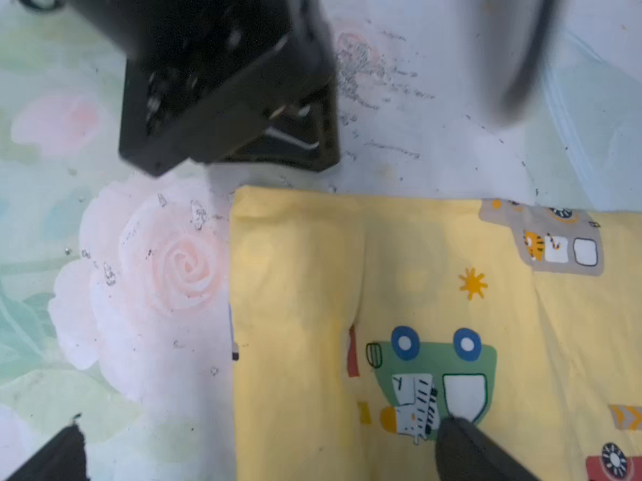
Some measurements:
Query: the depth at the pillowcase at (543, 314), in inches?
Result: 10.9 inches
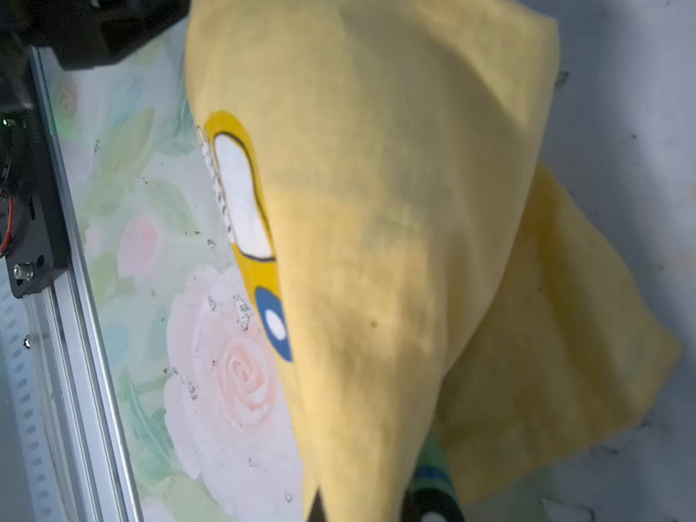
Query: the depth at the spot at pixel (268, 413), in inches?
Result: 7.0 inches
